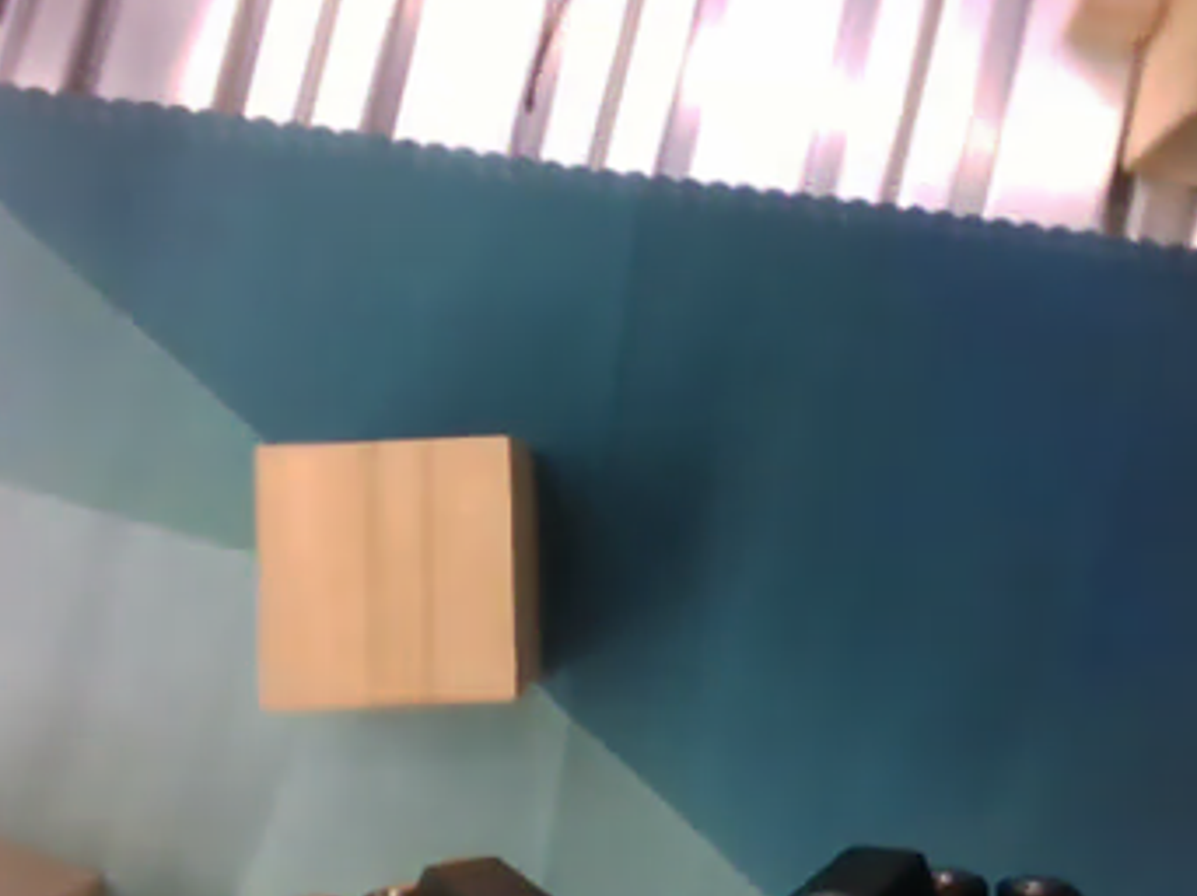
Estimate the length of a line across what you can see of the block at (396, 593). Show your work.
Actual size ~ 5.8 cm
Edges: (393, 443), (399, 706)
Size in pixels = sqrt((399 - 393)**2 + (706 - 443)**2) = 263 px
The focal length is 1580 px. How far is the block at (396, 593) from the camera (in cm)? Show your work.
Depth = focal length * actual size / size in pixels = 1580 * 5.8 / 263 = 34.8 cm
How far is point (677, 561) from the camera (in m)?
0.407
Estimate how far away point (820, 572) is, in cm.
40.8
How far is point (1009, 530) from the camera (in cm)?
40.9
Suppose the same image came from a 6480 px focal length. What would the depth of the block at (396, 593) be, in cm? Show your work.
Depth = focal length * actual size / size in pixels = 6480 * 5.8 / 263 = 142.9 cm
